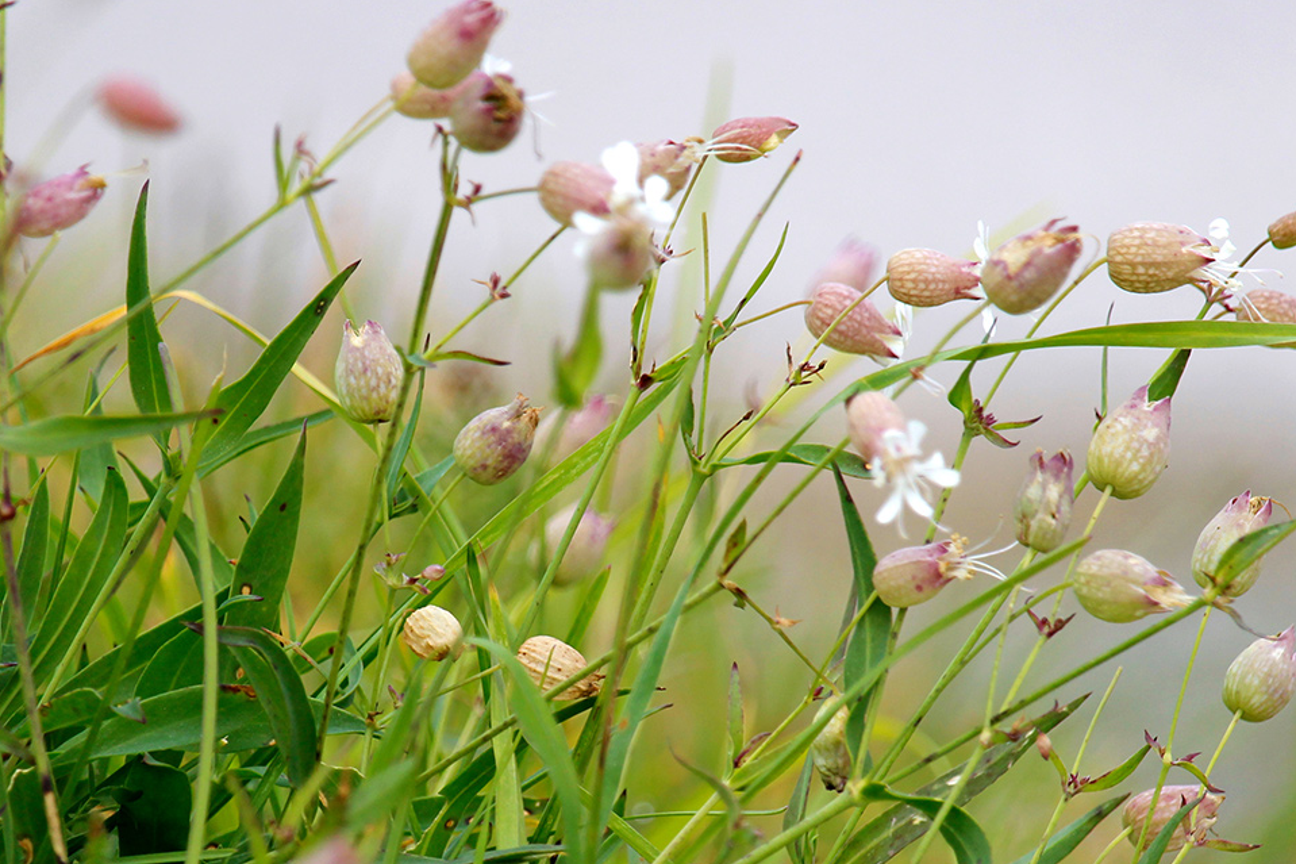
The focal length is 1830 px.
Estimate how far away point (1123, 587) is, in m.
0.25
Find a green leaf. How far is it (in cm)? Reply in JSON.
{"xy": [84, 430], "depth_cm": 22.4}
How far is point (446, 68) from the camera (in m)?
0.23
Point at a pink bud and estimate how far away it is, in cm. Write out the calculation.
Position in the image: (1123, 586)
Opposite edges: (1075, 576), (1191, 598)
Apparent size = √((1191 − 1075)² + (598 − 576)²) = 118 px
True size ≈ 1.6 cm
Distance = focal length × true size / apparent size = 1830 × 1.6 / 118 = 24.8 cm
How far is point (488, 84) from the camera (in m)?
0.23
